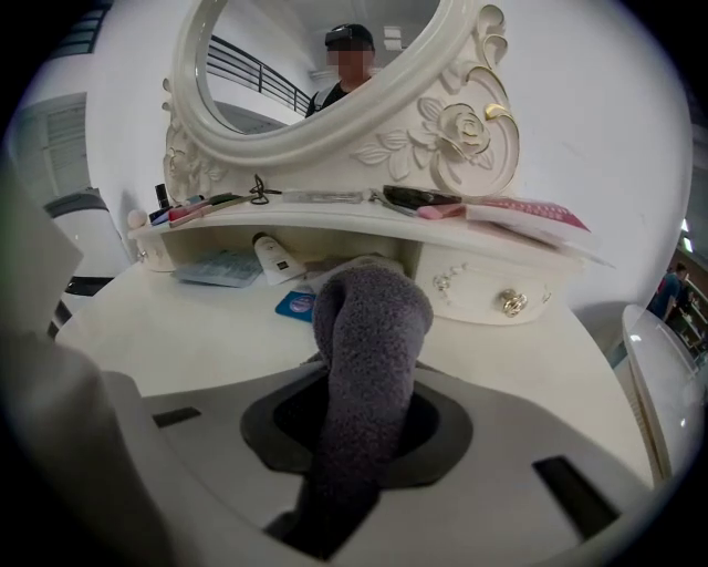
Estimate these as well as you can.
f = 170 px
depth from camera for pixel (396, 294)
Answer in inches. Roughly is fine. -> 3 inches
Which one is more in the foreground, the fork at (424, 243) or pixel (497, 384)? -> Fork not visible
How far back from the lens is pixel (281, 317) (inches)? Roughly is fine. -> 6 inches
dark grey cloth visible? Return a boolean. -> True
